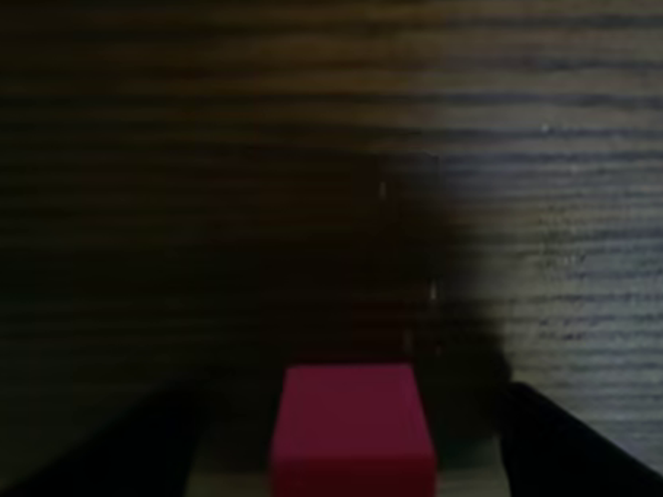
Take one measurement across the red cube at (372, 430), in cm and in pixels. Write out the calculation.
True span ≈ 2.4 cm
Endpoints: (276, 430), (427, 430)
Apparent span = 427 − 276 = 151 px
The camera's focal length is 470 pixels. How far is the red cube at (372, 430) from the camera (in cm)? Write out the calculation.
Distance = focal length × true span / apparent span = 470 × 2.4 / 151 = 7.5 cm
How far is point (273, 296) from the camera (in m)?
0.093
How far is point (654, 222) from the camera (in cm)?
8.9
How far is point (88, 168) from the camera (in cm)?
8.7
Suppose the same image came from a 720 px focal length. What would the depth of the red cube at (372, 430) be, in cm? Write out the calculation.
Distance = focal length × true span / apparent span = 720 × 2.4 / 151 = 11.4 cm
